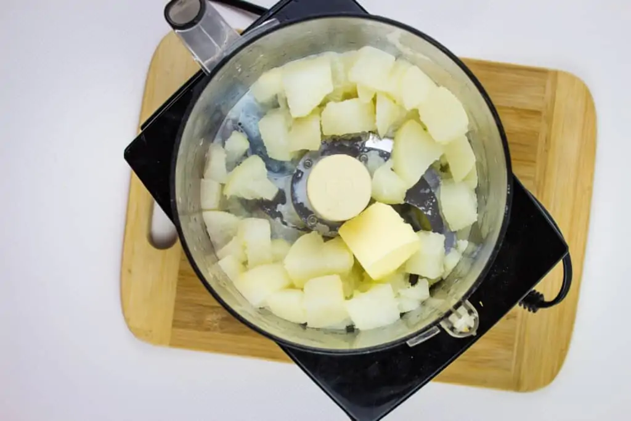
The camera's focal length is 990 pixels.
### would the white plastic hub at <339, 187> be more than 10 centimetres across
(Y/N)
N

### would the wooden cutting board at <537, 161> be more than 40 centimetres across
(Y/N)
N

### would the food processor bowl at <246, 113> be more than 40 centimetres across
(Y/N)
N

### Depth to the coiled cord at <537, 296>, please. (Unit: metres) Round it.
Somewhere near 0.68 metres.

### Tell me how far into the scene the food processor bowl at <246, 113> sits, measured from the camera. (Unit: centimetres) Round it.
About 64 centimetres from the camera.

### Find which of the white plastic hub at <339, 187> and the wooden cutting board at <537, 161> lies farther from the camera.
That would be the wooden cutting board.

